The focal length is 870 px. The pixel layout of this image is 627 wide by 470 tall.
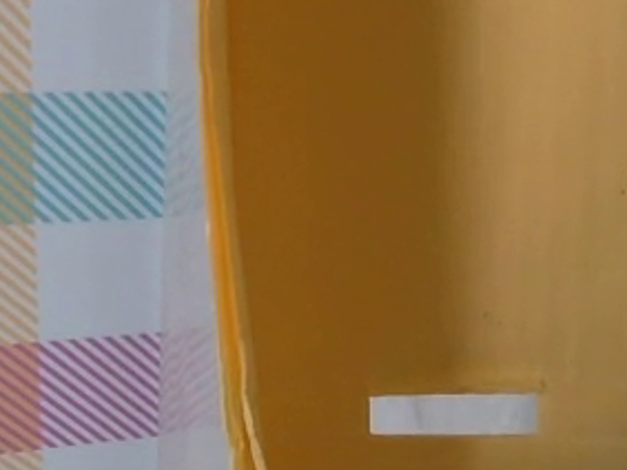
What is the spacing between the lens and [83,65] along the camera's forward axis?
0.537 meters

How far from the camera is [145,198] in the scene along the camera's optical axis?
1.909 feet

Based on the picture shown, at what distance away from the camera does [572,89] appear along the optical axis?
0.332 feet

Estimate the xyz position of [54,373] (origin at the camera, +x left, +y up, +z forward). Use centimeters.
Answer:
(18.3, -9.7, 60.4)

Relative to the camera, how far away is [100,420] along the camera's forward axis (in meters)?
0.630

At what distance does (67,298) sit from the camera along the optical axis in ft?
1.929

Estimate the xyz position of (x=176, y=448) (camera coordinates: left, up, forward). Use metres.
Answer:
(0.088, -0.137, 0.556)

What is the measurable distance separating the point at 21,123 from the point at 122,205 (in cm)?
8.6

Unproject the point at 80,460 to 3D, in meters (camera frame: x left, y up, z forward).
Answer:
(0.172, -0.166, 0.636)

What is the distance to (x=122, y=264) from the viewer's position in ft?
1.948

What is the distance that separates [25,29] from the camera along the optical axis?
517mm

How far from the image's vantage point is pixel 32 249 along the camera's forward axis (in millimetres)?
567

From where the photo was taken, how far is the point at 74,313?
593 mm
